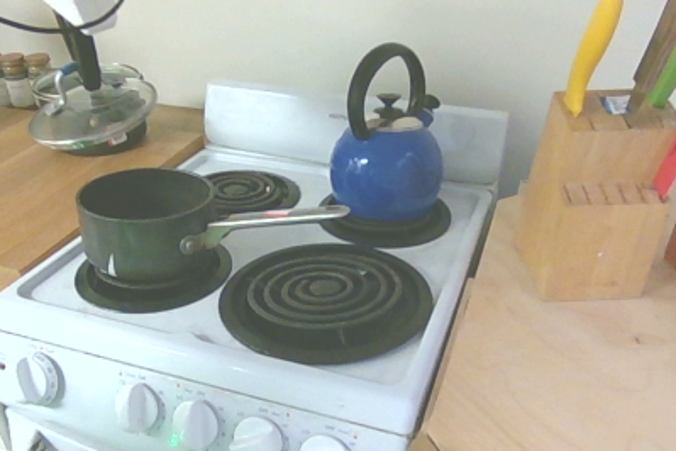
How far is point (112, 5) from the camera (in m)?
0.639
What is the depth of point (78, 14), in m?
0.627
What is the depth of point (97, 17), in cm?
63.6
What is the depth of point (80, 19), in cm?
63.2
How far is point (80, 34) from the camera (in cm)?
71.5
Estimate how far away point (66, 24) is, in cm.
70.4
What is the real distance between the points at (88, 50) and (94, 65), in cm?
2.0
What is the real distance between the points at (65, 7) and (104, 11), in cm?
5.0
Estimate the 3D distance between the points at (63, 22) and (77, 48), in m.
0.028
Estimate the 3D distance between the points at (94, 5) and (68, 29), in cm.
9.7
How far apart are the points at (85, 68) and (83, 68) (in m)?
0.002
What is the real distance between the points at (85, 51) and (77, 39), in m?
0.018
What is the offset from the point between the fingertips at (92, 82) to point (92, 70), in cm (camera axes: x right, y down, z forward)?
0.6, -0.8, -1.8
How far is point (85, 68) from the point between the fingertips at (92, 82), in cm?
2.6
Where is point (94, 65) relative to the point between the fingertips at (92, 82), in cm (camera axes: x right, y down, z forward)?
0.9, -1.3, -2.0
